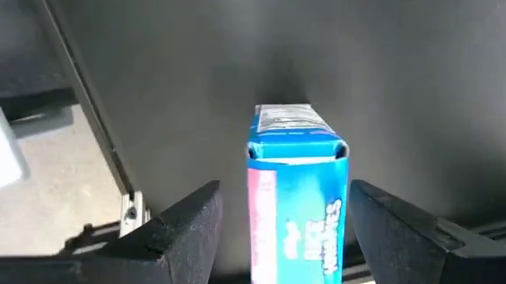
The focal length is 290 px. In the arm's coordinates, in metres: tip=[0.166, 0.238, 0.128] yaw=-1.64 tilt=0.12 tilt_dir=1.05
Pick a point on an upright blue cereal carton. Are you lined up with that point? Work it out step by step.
Upright blue cereal carton: pixel (298, 210)
Going straight down, the gripper lands at: (294, 192)
Offset right in the picture ≈ 0.002 m
Offset up in the picture ≈ -0.008 m
Picture right, in the arm's axes = (cos(yaw), sin(yaw)) = (cos(-1.64), sin(-1.64)) = (-0.069, -0.998)
Picture up, in the arm's axes = (-sin(yaw), cos(yaw)) = (0.998, -0.069)
Move = offset right × picture right + offset up × picture up = 0.002 × (-0.069, -0.998) + (-0.008) × (0.998, -0.069) = (-0.008, -0.001) m
New position = tip + move = (0.166, 0.238) + (-0.008, -0.001) = (0.158, 0.237) m
Distance to move = √((-0.008)² + (-0.001)²) = 0.008 m
Lined up (within 0.02 m)? 0.008 < 0.02, so yes
